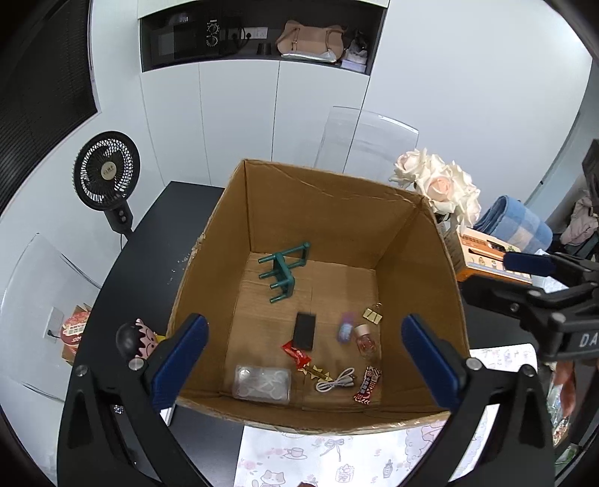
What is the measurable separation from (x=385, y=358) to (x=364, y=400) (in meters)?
0.076

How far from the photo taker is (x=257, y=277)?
1.323 feet

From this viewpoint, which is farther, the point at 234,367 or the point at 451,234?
the point at 451,234

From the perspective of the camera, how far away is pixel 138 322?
10.06 inches

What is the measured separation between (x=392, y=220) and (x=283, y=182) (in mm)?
173

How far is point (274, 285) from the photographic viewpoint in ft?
1.104

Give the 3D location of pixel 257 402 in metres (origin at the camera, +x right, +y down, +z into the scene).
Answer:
(-0.067, 0.220, 0.268)

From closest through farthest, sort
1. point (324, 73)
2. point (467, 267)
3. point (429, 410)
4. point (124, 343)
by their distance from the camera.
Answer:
point (429, 410) → point (124, 343) → point (467, 267) → point (324, 73)

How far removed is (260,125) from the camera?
40.75 inches

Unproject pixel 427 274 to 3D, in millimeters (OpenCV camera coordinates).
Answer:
(156, 34, 261)

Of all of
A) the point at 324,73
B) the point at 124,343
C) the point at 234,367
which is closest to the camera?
the point at 124,343

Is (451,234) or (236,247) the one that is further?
(451,234)

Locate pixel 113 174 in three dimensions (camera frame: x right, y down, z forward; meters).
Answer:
(-0.519, -0.197, 0.440)

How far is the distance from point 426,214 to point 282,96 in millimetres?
949

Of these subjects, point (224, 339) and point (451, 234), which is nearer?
point (224, 339)

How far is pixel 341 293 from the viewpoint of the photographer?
405mm

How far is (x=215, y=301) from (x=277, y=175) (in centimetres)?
17.8

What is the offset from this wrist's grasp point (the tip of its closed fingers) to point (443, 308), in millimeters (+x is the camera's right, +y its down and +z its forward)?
(155, 33, 85)

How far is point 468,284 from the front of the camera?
0.467 meters

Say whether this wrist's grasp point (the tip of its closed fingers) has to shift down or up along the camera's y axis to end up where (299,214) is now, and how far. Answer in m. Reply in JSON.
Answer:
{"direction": "up", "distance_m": 0.084}

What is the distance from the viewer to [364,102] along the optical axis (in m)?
0.889

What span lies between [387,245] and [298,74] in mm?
899

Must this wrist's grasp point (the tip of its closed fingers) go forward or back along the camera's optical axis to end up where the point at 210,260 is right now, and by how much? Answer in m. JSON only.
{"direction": "forward", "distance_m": 0.091}

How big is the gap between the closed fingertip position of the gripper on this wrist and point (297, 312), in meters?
0.252

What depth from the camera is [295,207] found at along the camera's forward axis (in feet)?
1.105

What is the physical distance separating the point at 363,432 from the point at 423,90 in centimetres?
118.8

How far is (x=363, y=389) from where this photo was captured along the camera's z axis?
29.4 centimetres
